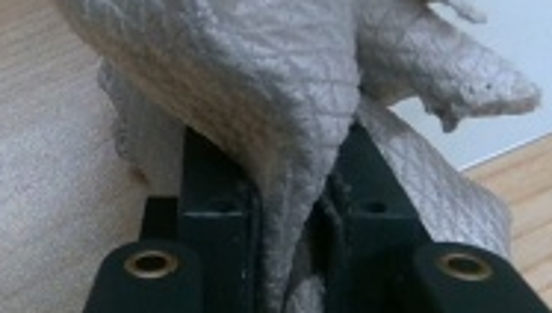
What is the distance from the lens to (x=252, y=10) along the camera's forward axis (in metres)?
0.075

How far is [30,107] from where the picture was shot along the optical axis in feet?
0.411

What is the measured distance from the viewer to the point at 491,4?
157 millimetres

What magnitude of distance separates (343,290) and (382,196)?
0.041 ft

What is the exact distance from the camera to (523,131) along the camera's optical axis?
5.73 inches

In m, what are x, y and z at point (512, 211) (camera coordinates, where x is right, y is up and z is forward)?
(0.048, -0.011, 0.138)

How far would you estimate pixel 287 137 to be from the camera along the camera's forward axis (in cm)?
7.9

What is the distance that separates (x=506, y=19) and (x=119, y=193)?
99 millimetres

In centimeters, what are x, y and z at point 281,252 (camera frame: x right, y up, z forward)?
(0.1, -1.2, 8.3)

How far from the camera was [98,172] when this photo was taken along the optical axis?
124 millimetres

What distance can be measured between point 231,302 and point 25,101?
0.072m

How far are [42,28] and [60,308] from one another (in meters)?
0.059

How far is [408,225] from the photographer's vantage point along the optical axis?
0.078 meters

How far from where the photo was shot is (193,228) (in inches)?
3.02

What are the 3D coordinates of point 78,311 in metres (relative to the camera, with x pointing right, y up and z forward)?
(-0.036, -0.028, 0.114)

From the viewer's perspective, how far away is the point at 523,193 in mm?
140
